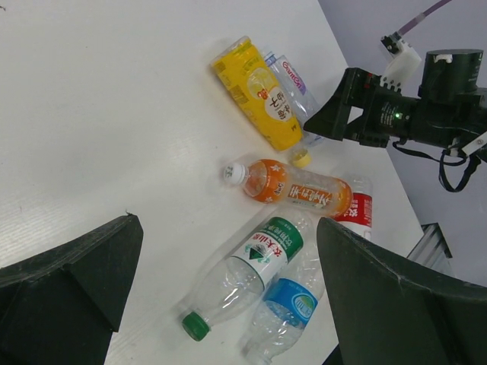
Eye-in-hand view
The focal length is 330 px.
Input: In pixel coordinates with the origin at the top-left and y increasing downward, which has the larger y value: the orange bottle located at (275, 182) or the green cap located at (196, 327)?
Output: The green cap.
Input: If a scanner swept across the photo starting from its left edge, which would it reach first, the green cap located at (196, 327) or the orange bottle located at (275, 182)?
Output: The green cap.
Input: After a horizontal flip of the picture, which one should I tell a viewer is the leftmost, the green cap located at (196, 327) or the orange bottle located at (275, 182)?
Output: The orange bottle.
